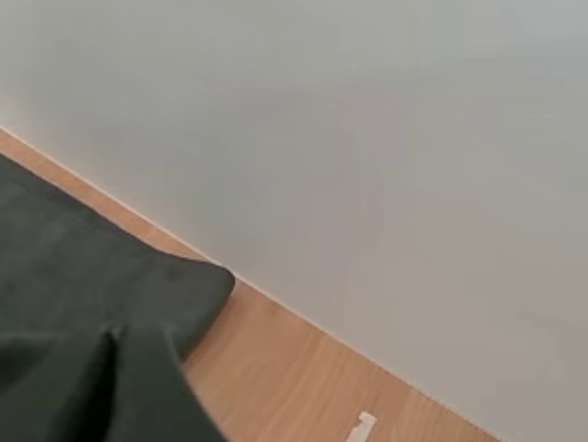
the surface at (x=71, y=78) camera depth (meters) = 0.69
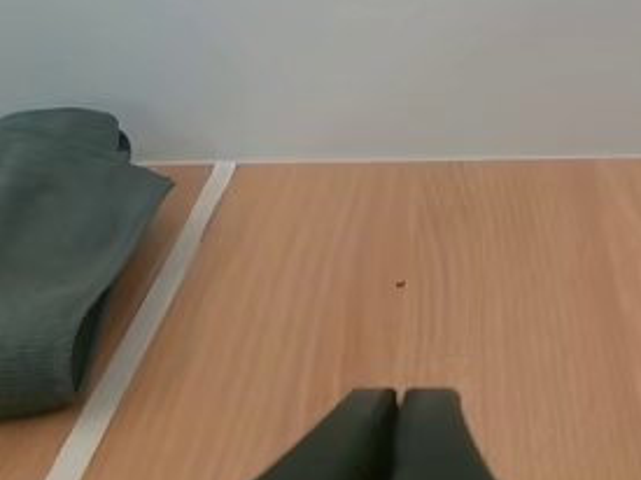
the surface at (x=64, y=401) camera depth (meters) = 0.35
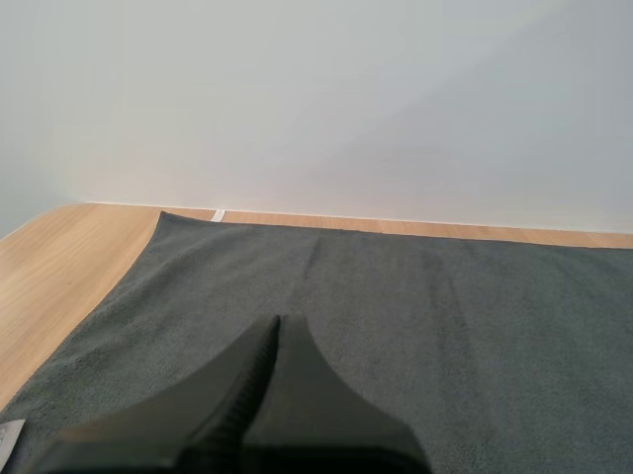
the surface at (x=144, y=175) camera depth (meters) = 0.48
